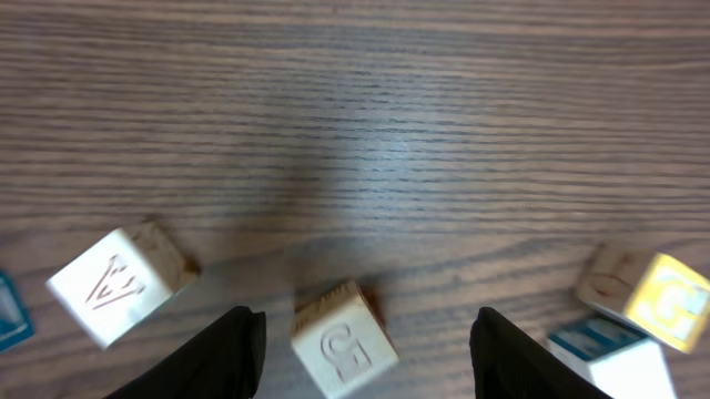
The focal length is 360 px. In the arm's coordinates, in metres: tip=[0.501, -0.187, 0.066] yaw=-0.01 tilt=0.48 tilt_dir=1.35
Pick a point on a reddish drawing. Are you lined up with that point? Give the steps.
Reddish drawing: pixel (119, 284)
Going straight down, the gripper lands at: (341, 289)
Error right in the picture ~ -0.077 m
Error up in the picture ~ 0.004 m
Picture right, in the arm's axes = (cos(yaw), sin(yaw)) = (cos(-0.01), sin(-0.01)) = (1.000, -0.010)
Picture up, in the arm's axes = (-sin(yaw), cos(yaw)) = (0.010, 1.000)
Move = error right * picture right + error up * picture up = -0.077 * (1.000, -0.010) + 0.004 * (0.010, 1.000) = (-0.077, 0.005) m
New position = tip + move = (0.501, -0.187) + (-0.077, 0.005) = (0.424, -0.182) m
Distance to move = sqrt((-0.077)**2 + 0.005**2) = 0.077 m
Lined up (within 0.02 m)? 0.077 >= 0.02, so no
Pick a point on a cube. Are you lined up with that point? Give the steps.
Cube: pixel (341, 344)
Going straight down, the gripper lands at: (341, 289)
Error right in the picture ~ -0.001 m
Error up in the picture ~ -0.017 m
Picture right, in the arm's axes = (cos(yaw), sin(yaw)) = (cos(-0.01), sin(-0.01)) = (1.000, -0.010)
Picture up, in the arm's axes = (-sin(yaw), cos(yaw)) = (0.010, 1.000)
Move = error right * picture right + error up * picture up = -0.001 * (1.000, -0.010) + (-0.017) * (0.010, 1.000) = (-0.001, -0.017) m
New position = tip + move = (0.501, -0.187) + (-0.001, -0.017) = (0.500, -0.204) m
Distance to move = sqrt((-0.001)**2 + (-0.017)**2) = 0.017 m
Lined up (within 0.02 m)? 0.017 < 0.02, so yes
